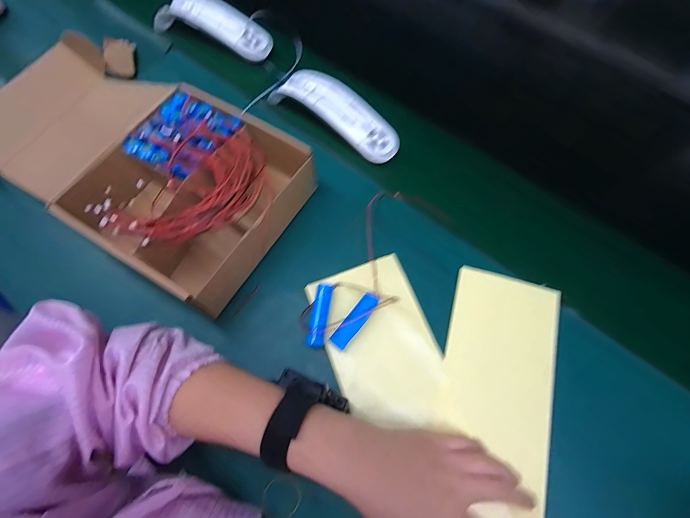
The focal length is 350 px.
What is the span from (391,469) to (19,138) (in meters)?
0.602

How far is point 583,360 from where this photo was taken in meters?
0.533

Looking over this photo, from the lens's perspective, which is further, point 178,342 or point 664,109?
point 664,109

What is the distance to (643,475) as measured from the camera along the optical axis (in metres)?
0.392

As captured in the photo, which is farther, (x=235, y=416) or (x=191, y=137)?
(x=191, y=137)

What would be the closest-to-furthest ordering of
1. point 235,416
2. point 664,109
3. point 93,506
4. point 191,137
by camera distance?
point 93,506 → point 235,416 → point 191,137 → point 664,109

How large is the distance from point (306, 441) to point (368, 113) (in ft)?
1.291

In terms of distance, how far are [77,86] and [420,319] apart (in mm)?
578

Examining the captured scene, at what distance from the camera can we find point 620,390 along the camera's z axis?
47.0cm

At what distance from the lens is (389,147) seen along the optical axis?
45.6cm

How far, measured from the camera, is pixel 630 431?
17.06 inches

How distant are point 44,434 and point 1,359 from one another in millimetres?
80

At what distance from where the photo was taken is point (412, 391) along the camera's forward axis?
0.358 metres

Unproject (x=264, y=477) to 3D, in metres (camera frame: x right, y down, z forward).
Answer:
(-0.075, 0.204, 0.326)

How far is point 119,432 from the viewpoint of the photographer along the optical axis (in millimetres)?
250

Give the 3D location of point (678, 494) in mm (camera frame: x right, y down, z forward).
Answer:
(340, 240, 355)

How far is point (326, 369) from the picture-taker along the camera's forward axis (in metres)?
0.364

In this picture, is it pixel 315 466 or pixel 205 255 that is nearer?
pixel 315 466

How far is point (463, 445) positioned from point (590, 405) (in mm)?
324

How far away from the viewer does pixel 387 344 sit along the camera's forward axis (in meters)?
0.375

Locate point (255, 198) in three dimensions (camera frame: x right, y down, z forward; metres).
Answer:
(-0.093, -0.063, 0.360)

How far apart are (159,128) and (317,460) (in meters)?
0.382

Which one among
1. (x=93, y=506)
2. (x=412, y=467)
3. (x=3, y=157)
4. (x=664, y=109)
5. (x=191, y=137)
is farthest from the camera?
(x=664, y=109)
